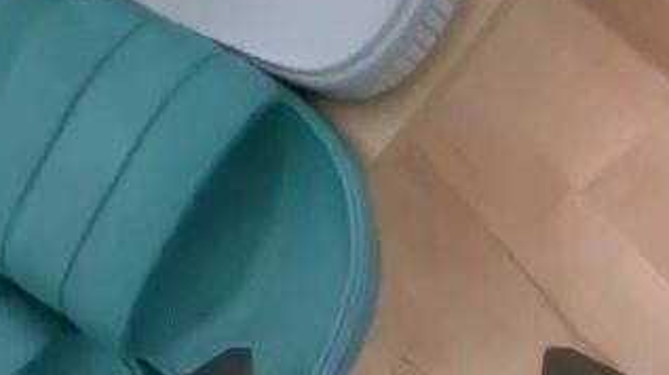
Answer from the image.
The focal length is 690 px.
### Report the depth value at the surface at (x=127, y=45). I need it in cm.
Roughly 22 cm

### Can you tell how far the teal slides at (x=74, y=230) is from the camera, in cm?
Roughly 21 cm

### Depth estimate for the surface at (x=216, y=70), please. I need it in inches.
Roughly 8 in

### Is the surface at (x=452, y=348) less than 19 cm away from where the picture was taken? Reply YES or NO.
NO

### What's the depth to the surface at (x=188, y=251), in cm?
Roughly 22 cm

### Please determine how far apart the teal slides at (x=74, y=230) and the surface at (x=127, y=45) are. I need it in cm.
Roughly 6 cm

